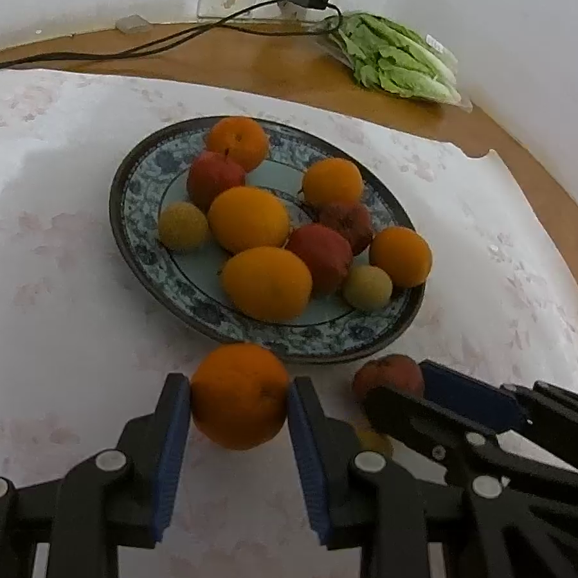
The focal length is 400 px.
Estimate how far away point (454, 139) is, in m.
0.40
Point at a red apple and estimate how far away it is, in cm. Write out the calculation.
Pixel: (213, 171)
Edges: (187, 193), (234, 160)
Apparent span = sqrt((234 - 187)**2 + (193 - 160)**2) = 57 px
Real span ~ 2.9 cm
Depth = focal length * real span / apparent span = 400 * 2.9 / 57 = 20.4 cm
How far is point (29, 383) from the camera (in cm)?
13.8
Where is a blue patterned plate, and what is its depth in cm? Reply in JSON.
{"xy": [332, 332], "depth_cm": 17.8}
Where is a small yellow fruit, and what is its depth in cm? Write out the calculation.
Pixel: (181, 221)
Edges: (157, 226), (207, 226)
Apparent span = 207 - 157 = 50 px
Real span ~ 2.3 cm
Depth = focal length * real span / apparent span = 400 * 2.3 / 50 = 18.4 cm
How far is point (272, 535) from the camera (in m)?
0.13
